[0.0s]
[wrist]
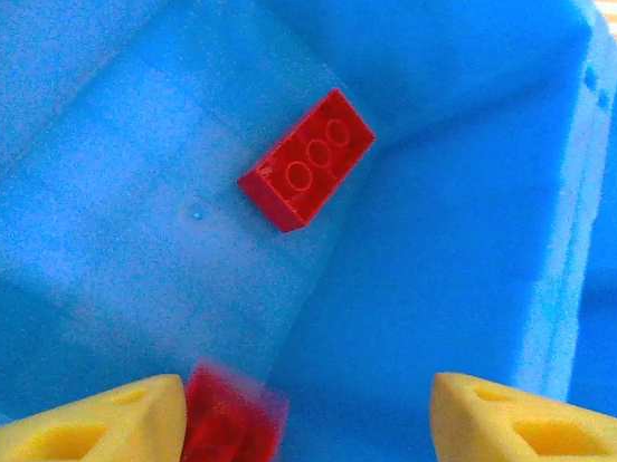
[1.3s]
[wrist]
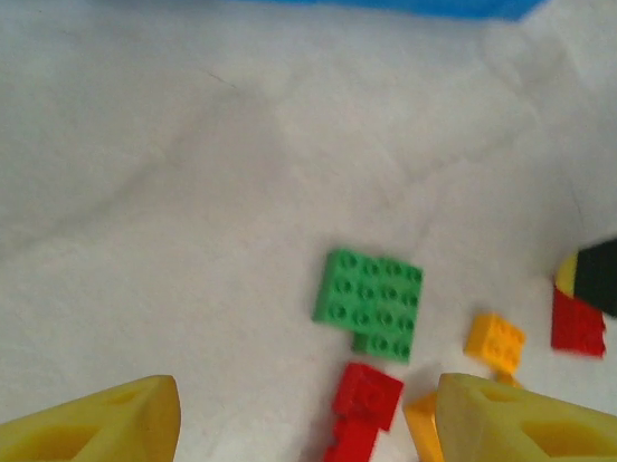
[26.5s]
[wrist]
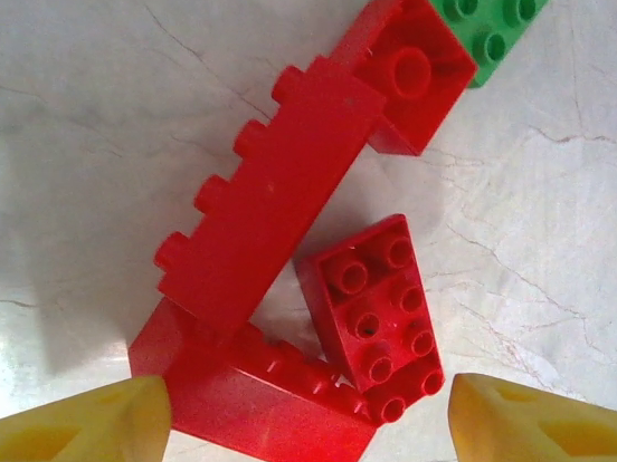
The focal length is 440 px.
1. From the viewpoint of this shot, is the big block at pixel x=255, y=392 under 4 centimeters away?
no
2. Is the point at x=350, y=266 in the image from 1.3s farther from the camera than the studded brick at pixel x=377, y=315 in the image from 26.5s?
yes
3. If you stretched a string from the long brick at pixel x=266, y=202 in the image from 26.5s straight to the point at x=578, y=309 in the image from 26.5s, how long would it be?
roughly 18.1 centimeters
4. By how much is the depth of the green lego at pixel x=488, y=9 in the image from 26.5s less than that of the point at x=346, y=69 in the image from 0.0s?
9.8 centimeters
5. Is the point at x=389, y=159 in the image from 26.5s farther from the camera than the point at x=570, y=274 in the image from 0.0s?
yes
